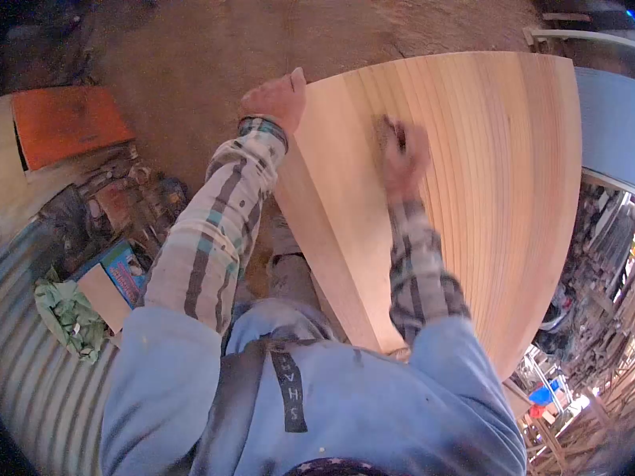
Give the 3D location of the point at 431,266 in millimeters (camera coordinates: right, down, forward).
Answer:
(171, 44, 337)

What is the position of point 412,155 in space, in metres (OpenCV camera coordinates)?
(0.145, -0.125, 0.337)

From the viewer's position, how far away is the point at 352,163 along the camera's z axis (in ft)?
1.27

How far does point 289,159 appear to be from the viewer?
1.221ft

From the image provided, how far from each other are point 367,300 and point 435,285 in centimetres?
23.7

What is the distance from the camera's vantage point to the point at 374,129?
0.37 m

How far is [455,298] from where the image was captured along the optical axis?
0.32 m

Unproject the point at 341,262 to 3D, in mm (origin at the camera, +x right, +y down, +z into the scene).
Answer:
(47, 50, 483)

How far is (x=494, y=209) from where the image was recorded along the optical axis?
1.582 feet

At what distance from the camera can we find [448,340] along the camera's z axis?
0.916ft

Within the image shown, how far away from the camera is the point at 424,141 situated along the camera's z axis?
1.092ft

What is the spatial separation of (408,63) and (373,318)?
1.858 feet

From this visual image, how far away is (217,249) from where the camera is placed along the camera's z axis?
208mm

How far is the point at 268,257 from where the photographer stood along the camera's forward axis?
2.790 ft

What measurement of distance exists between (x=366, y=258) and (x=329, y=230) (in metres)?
0.11
